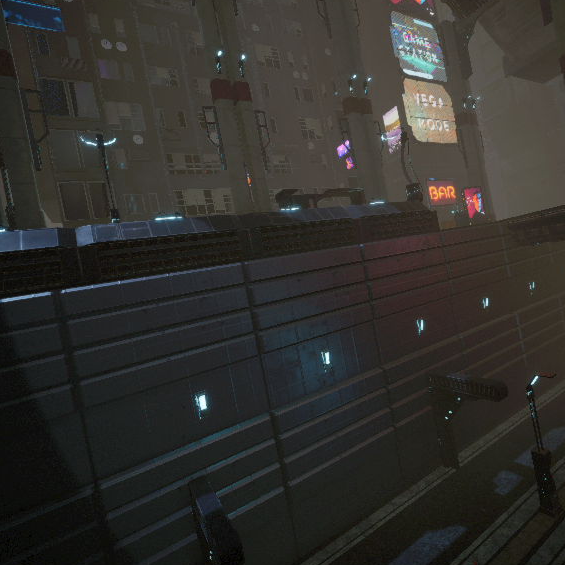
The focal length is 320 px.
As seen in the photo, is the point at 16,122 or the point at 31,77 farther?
the point at 31,77

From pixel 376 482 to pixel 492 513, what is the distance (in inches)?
180

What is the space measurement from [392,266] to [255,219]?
7.29 m

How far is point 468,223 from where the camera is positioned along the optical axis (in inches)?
997

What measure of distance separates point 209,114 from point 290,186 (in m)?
8.16

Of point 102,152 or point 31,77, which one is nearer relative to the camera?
point 102,152

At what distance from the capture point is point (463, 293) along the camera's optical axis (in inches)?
738

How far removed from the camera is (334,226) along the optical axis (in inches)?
600

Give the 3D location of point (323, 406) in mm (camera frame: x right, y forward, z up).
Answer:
(1731, 13459, -5208)

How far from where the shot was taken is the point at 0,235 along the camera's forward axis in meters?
9.89

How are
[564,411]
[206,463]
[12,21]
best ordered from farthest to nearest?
1. [564,411]
2. [12,21]
3. [206,463]

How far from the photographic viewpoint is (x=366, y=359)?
15.0 meters

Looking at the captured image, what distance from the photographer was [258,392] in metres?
12.4

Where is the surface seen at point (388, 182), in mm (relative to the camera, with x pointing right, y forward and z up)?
(11847, 35598, 11184)

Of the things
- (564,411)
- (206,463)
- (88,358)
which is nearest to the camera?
(88,358)

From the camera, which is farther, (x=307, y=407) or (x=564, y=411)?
(x=564, y=411)

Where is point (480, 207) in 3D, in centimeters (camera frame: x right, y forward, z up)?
(1709, 2744, 648)

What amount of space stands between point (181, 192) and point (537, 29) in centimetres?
3199

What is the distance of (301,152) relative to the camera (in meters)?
27.6

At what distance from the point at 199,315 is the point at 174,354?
5.13 ft

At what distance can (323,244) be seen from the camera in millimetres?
14809

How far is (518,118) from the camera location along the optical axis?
48.0m

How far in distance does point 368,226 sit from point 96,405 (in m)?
13.6
